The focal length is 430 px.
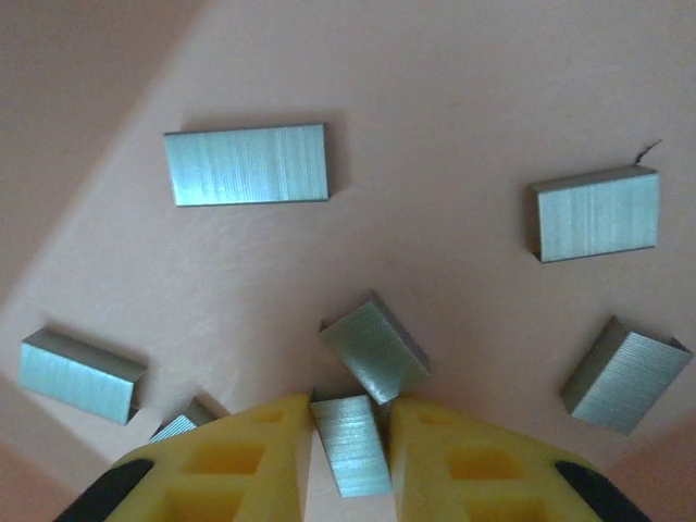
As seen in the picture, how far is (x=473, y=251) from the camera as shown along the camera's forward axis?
77 millimetres

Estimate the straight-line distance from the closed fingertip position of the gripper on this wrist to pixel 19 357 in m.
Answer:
0.077

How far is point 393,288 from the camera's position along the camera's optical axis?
0.265 ft

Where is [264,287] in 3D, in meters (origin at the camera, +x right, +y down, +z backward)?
(-0.016, 0.005, -0.084)

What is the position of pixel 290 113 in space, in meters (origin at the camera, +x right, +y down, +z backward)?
(-0.009, -0.025, -0.072)

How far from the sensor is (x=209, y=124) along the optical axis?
0.243 ft

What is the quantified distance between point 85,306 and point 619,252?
0.344 feet

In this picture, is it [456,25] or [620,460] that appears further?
[620,460]

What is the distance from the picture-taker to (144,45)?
0.071 m

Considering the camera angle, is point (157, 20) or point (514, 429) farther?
point (514, 429)

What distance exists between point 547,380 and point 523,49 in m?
0.061

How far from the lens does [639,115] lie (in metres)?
0.066

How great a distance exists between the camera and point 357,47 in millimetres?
67

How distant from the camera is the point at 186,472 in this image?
6.1 centimetres

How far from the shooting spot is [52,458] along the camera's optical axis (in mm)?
107

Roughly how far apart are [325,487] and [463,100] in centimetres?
8.9

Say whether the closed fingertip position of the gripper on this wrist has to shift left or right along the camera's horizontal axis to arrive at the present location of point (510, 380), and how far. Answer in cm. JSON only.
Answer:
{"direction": "right", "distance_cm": 3.2}

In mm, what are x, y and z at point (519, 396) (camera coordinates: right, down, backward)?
(35, 28, -87)

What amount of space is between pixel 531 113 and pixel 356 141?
1.12 inches

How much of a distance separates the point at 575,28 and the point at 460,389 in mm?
67

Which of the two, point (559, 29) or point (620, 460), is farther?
point (620, 460)

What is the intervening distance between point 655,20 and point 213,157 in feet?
0.230

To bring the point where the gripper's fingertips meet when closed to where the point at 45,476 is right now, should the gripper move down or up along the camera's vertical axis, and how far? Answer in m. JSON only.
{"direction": "down", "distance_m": 0.022}

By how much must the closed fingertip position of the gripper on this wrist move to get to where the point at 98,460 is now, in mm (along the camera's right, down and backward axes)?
(-63, 16, -12)

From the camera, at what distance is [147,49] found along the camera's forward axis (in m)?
0.071
